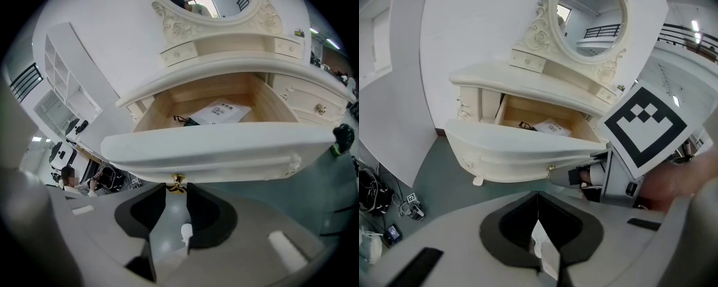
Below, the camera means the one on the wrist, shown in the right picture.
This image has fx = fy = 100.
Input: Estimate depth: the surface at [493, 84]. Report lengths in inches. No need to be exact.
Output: 9 in
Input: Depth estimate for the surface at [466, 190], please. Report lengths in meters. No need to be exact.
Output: 0.61 m
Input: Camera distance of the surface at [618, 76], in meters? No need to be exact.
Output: 0.55 m
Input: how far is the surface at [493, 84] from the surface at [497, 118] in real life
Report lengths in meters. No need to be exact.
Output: 0.09 m
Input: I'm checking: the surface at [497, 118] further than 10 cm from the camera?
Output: yes
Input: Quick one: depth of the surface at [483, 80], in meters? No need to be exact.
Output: 0.21 m
